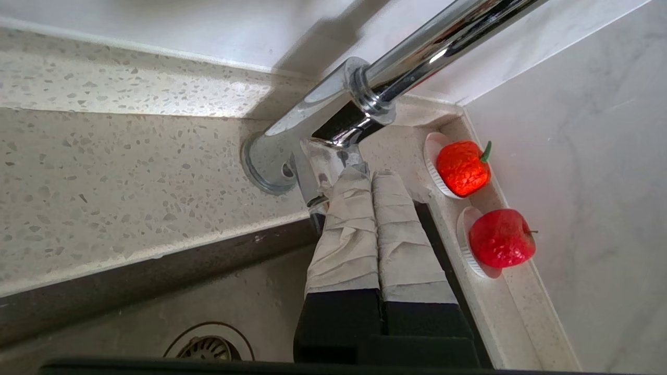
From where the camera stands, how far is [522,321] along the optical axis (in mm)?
510

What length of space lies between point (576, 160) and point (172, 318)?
54.7 cm

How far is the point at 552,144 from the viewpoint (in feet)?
1.567

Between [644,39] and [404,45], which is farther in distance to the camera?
[644,39]

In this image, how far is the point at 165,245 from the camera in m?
0.198

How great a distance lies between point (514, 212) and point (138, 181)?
45.0 cm

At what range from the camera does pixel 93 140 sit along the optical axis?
193 mm

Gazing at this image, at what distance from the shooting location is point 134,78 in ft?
0.616

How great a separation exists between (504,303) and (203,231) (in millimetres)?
454

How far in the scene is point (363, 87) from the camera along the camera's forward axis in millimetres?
211

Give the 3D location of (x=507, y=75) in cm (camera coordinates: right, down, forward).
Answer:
(24.5, -16.7, 48.0)

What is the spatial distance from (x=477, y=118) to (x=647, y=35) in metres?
0.213

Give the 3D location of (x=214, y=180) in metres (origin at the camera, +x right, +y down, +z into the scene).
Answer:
(-0.085, -0.008, 0.238)

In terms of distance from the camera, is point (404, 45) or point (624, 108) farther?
point (624, 108)

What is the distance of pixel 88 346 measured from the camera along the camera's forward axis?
31.0 centimetres

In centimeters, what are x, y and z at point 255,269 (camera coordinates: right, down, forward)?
(-10.8, 10.3, 45.6)

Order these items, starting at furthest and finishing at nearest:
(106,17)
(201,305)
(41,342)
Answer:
(201,305) > (41,342) > (106,17)

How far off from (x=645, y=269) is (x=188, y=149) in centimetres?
54.5

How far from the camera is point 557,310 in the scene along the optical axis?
0.494 metres

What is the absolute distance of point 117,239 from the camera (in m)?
0.183

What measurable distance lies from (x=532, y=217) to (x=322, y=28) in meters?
0.435

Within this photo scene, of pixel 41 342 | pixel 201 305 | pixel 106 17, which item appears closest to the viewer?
pixel 106 17

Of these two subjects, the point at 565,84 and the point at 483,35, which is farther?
the point at 565,84
